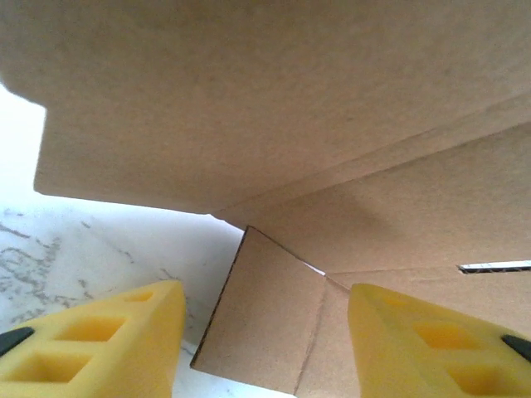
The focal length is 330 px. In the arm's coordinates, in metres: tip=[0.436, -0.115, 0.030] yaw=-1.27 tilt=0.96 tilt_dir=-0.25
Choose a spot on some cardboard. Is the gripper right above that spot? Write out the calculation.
Cardboard: at (336, 78)
Spot straight below the gripper: (248, 297)
Offset right in the picture: about -0.032 m (measured in the arm's xy plane; from this camera angle, the point appears right of the landing spot)
Offset up in the picture: about 0.030 m
Picture right, in the arm's axes = (cos(yaw), sin(yaw)) = (cos(-1.27), sin(-1.27)) = (0.296, -0.955)
Picture up, in the arm's axes = (-sin(yaw), cos(yaw)) = (0.955, 0.296)
Move = offset right * picture right + offset up * picture up = -0.032 * (0.296, -0.955) + 0.030 * (0.955, 0.296) = (0.019, 0.039) m
New position = tip + move = (0.436, -0.115) + (0.019, 0.039) = (0.455, -0.076) m
Length of the move = sqrt(0.019^2 + 0.039^2) = 0.043 m
Lined up (within 0.02 m)? 0.043 >= 0.02, so no
